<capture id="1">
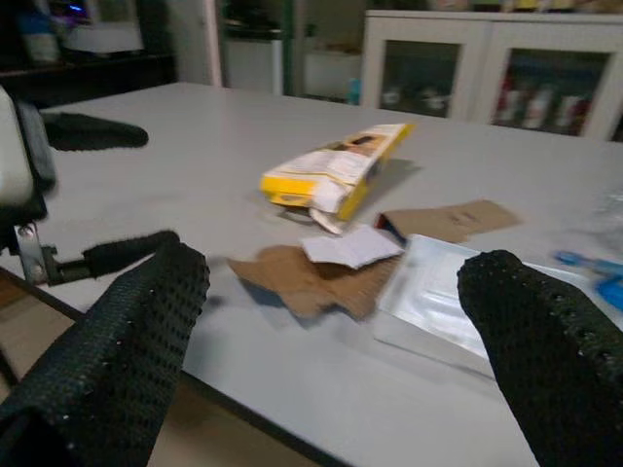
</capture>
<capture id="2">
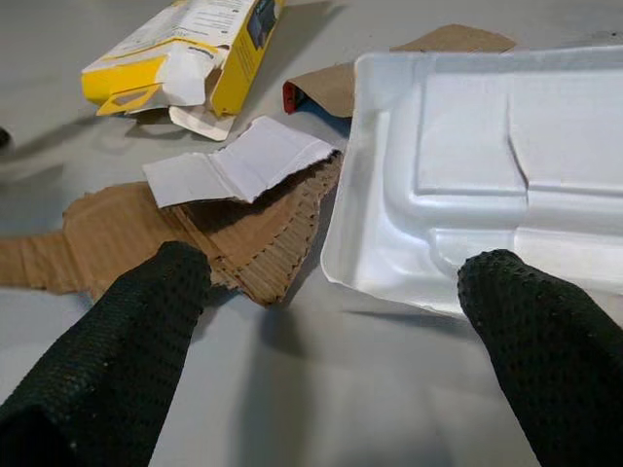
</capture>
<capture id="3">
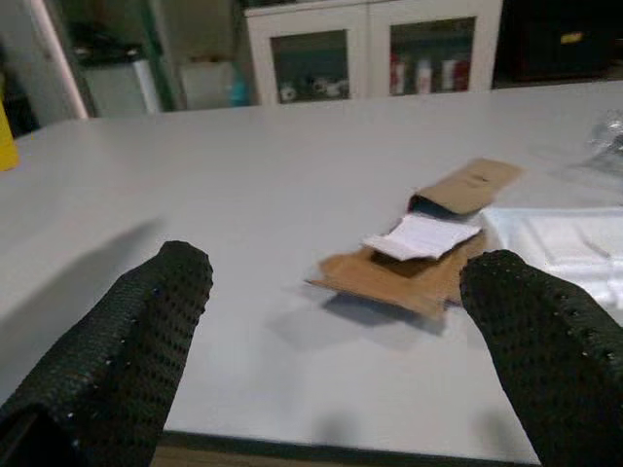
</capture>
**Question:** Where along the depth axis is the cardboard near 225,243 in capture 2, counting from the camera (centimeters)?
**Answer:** I'd estimate 15cm.

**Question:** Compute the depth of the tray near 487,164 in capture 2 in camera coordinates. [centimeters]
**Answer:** Looks like 12cm.

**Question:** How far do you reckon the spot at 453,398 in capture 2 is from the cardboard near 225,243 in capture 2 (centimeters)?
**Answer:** Around 9cm, point to point.

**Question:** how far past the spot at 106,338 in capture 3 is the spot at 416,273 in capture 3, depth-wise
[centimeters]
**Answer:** Around 21cm, I think.

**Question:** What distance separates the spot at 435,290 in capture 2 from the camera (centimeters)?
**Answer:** 12cm from the camera.

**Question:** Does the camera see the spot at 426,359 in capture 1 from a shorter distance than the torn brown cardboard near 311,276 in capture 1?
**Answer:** yes

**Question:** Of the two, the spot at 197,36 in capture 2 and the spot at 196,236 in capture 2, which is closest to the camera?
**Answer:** The nearer one is the spot at 196,236 in capture 2.

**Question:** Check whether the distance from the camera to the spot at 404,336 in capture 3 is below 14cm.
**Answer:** no

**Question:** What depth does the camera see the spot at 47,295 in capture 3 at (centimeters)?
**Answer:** I'd estimate 30cm.

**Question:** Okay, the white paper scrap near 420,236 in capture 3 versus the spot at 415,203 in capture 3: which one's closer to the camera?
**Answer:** I'd say the white paper scrap near 420,236 in capture 3.

